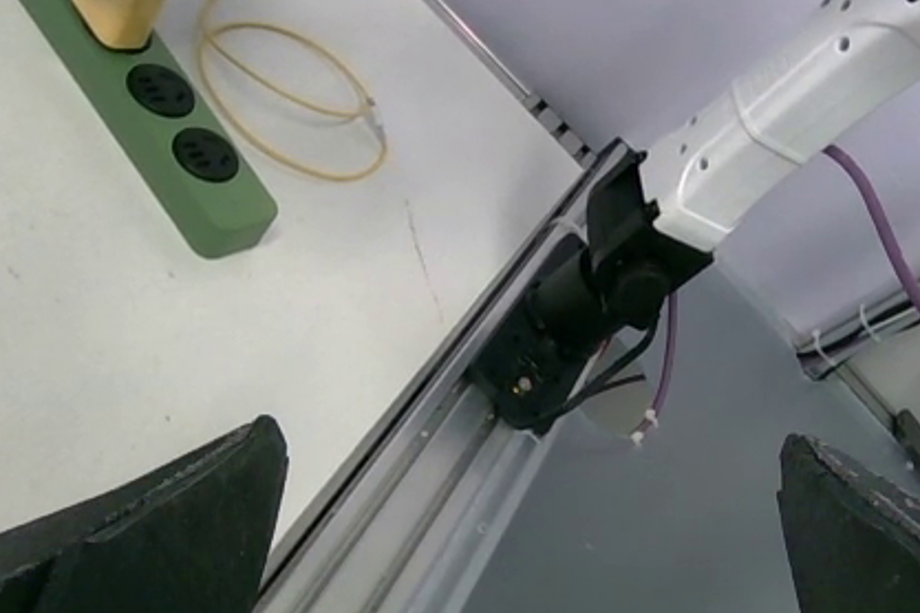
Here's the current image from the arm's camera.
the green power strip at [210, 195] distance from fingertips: 382 mm
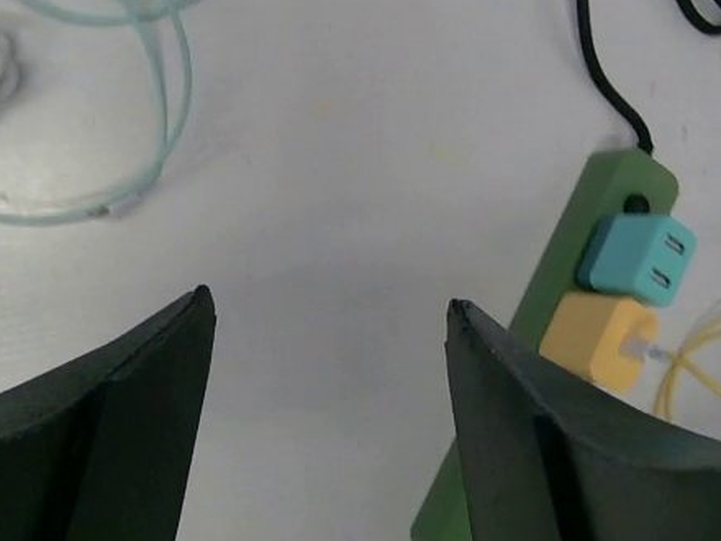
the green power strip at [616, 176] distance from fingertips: 256 mm
